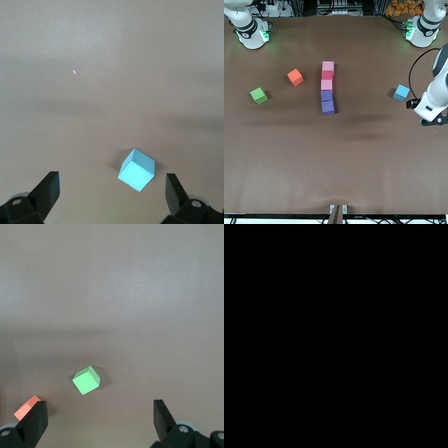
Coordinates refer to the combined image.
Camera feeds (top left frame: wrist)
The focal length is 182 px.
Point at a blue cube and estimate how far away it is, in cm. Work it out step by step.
Position in the image: (136, 170)
Edge pixels: (128, 184), (147, 155)
Apparent span = √((147 - 128)² + (184 - 155)²) = 35 px
Actual span ≈ 8.1 cm
Depth = focal length · actual span / apparent span = 182 · 8.1 / 35 = 42.1 cm
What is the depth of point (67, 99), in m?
0.442
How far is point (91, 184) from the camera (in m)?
0.515
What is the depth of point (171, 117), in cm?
41.4
